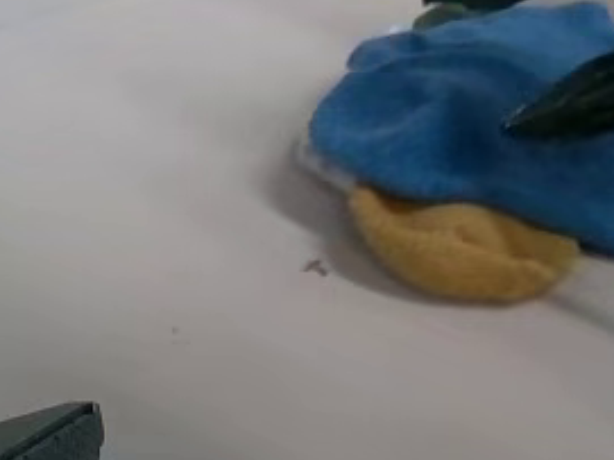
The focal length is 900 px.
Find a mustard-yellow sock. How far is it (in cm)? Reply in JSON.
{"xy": [465, 250], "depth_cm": 25.2}
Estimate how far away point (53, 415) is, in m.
0.094
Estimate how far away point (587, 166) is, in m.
0.284
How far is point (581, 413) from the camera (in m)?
0.222
